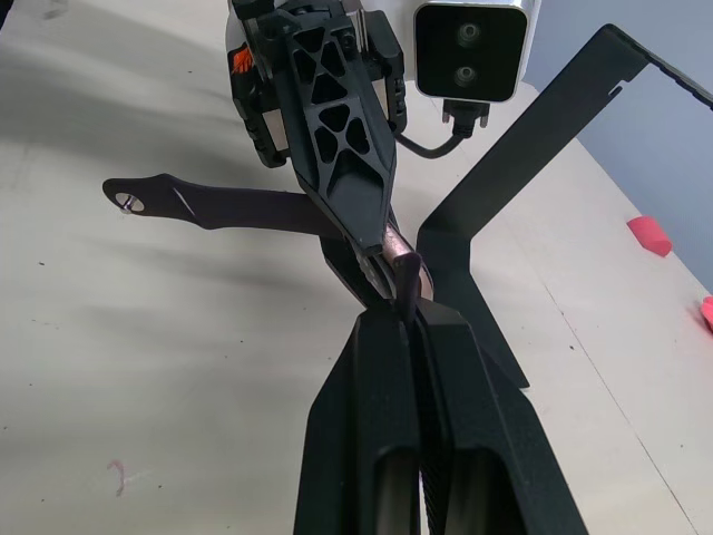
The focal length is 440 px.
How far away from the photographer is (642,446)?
0.30 meters

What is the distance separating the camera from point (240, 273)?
0.22 m

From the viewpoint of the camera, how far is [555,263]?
0.41m

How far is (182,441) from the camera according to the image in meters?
0.16

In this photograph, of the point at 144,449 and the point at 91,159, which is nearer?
the point at 144,449

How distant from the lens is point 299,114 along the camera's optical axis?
121 mm

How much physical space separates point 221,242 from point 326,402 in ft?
0.57

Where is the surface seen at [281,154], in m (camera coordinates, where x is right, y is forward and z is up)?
(-0.030, 0.174, 0.045)

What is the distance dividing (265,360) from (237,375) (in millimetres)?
15

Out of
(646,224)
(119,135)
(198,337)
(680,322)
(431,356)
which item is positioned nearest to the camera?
(431,356)

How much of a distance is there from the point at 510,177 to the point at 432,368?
0.23 m

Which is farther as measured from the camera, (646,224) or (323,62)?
(646,224)

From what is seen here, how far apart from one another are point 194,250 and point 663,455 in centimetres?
33.7

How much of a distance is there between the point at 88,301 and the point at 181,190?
81 mm

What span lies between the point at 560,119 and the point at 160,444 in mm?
243

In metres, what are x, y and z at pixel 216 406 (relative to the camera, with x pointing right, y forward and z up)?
(-0.055, 0.173, -0.055)

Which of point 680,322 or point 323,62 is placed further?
point 680,322

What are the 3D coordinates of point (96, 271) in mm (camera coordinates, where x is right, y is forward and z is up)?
(-109, 182, -2)

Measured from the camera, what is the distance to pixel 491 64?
166mm

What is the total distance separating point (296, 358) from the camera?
206mm

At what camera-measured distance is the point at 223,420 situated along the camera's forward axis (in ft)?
0.56

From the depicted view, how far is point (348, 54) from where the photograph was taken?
0.12m

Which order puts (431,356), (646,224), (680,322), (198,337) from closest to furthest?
(431,356), (198,337), (680,322), (646,224)
